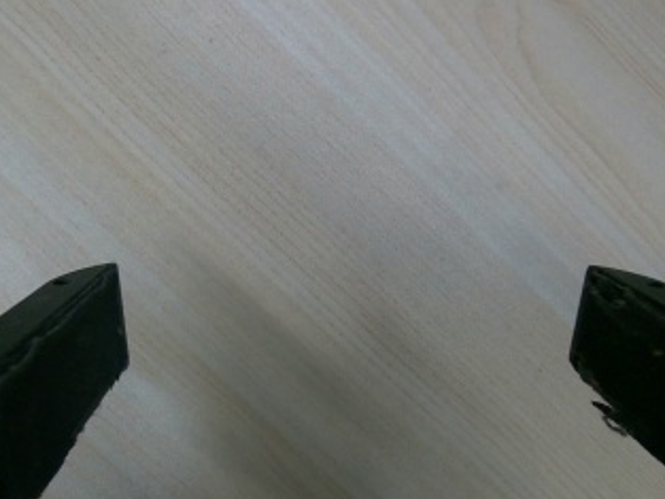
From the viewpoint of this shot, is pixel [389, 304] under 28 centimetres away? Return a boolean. True
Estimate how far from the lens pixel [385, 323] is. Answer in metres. 0.135
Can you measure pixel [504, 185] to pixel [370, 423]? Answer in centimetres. 8.2
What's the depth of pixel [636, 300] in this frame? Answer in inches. 3.0
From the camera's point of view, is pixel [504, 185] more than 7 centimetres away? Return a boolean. True
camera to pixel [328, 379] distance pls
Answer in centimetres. 13.1
